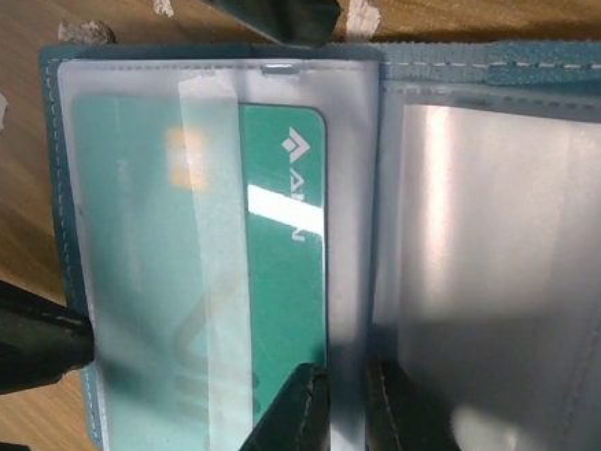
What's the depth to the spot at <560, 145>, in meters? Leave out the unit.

0.068

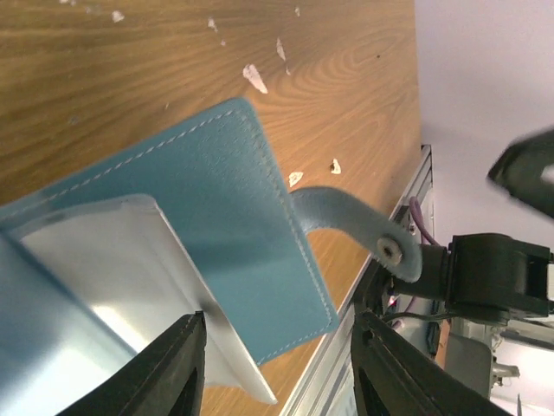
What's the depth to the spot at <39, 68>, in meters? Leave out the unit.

0.101

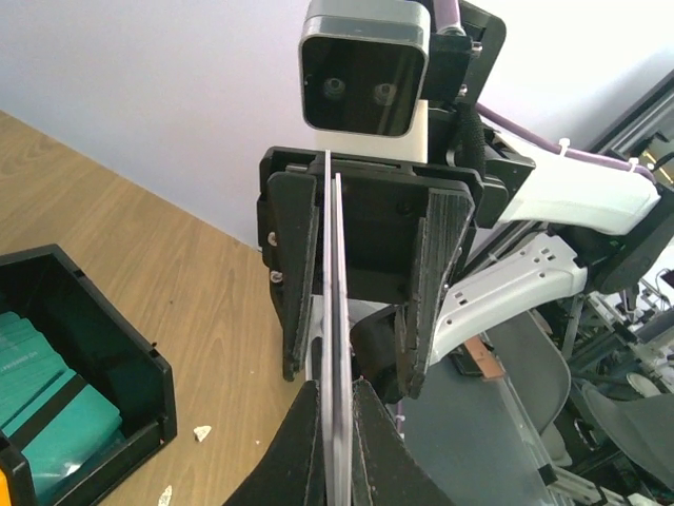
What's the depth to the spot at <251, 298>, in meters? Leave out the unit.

0.576

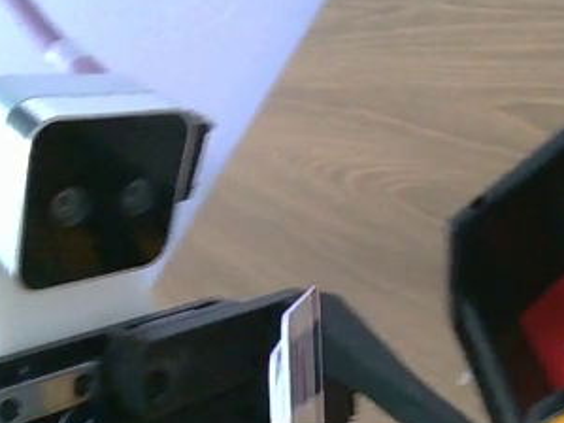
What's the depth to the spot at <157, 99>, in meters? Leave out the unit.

0.174

